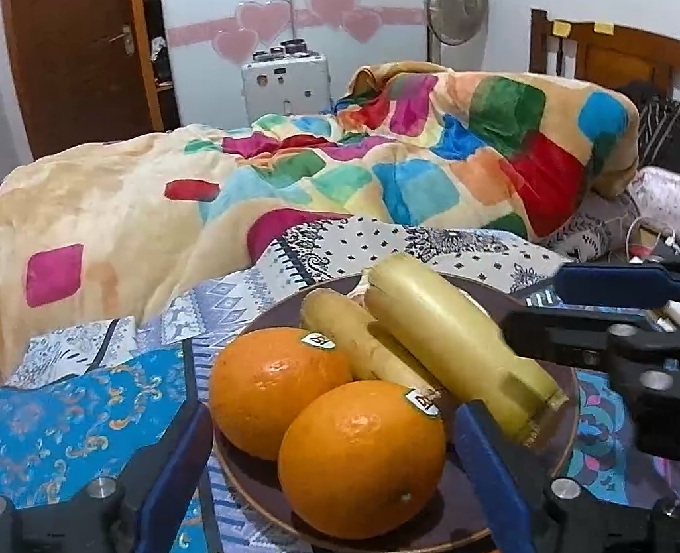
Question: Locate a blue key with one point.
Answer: not visible

Question: What's the distance to the spot at pixel (254, 6) from the camera position? Report lengths in cm.
Answer: around 162.4 cm

Question: I want to know how far the spot at pixel (622, 118) is from the camera. Report lengths in cm.
Answer: around 50.5 cm

